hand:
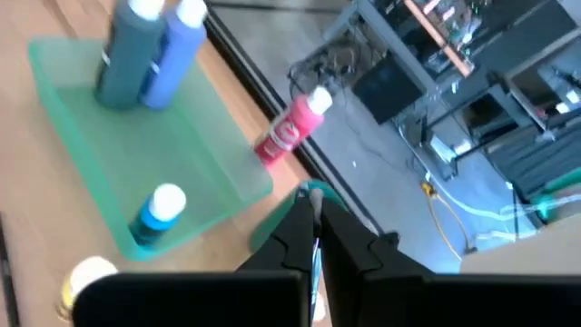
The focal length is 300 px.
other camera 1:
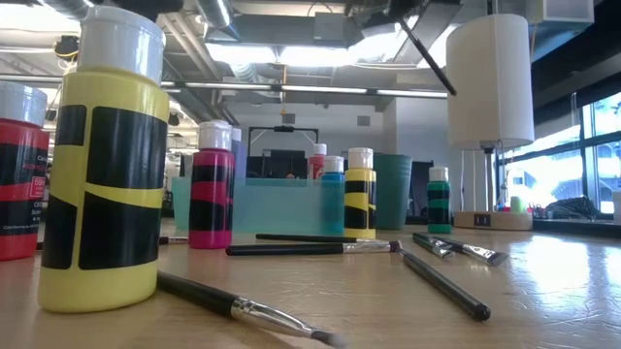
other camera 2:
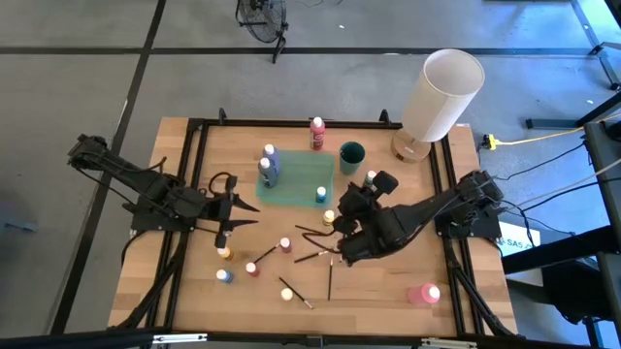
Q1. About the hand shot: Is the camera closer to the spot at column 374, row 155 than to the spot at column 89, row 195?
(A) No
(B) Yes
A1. A

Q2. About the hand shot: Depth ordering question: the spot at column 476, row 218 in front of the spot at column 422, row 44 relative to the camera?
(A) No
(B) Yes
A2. A

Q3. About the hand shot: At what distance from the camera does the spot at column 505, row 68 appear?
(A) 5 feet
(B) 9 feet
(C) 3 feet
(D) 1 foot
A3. B

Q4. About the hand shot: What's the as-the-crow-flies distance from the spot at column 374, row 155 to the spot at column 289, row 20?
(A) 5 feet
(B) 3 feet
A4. A

